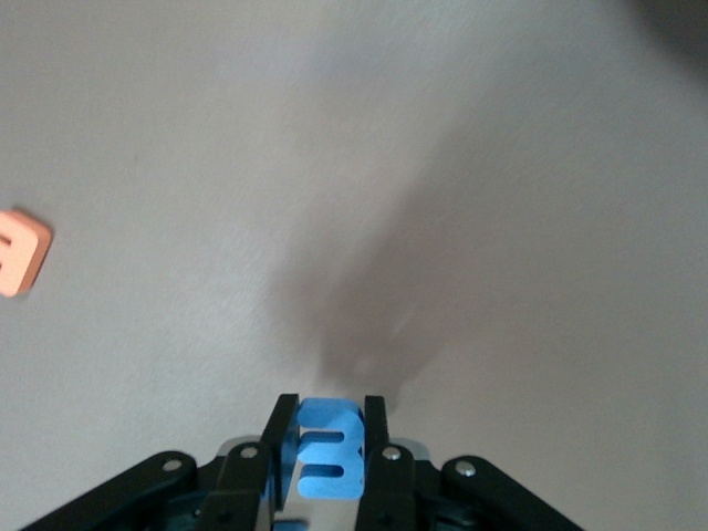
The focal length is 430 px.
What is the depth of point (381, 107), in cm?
16.2
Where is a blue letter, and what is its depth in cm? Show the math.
Position in the image: (329, 448)
Endpoints: (330, 398), (330, 499)
Size in pixels = 499 - 398 = 101 px
Actual size ≈ 3.5 cm
Depth = focal length * actual size / size in pixels = 430 * 3.5 / 101 = 14.9 cm
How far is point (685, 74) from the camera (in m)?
0.156
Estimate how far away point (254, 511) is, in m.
0.087
